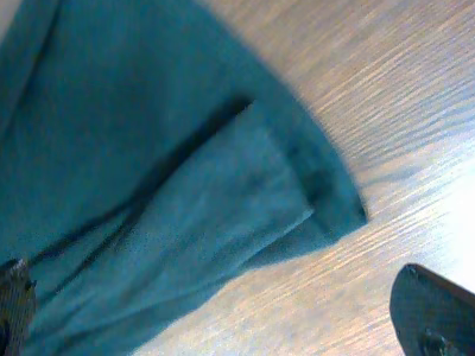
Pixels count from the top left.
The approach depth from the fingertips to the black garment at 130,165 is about 7.6 inches.
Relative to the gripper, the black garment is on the left.
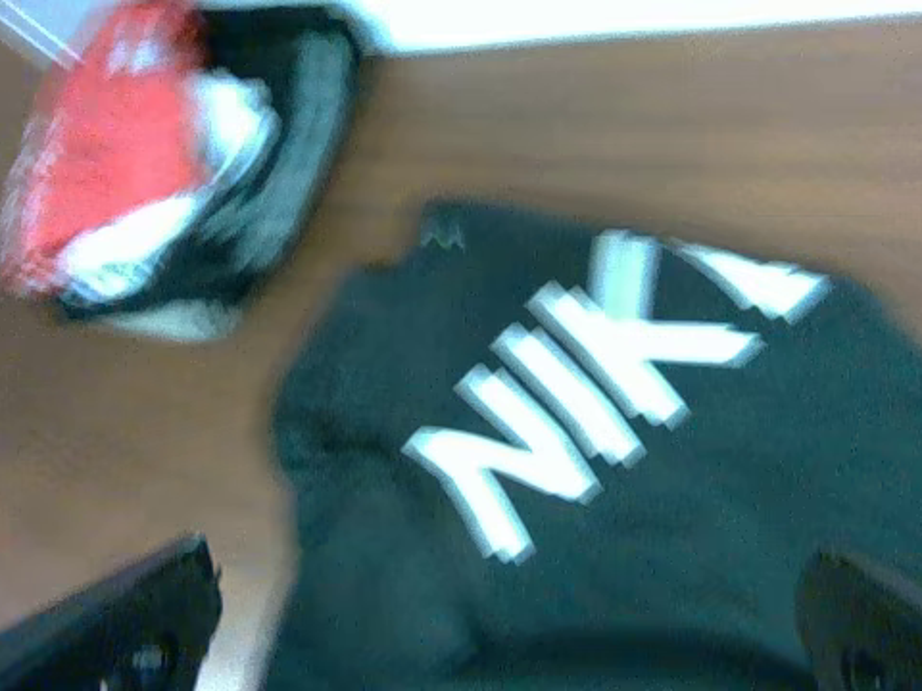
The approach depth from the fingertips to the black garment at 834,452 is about 6.7 inches.
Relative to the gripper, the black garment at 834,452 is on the right.
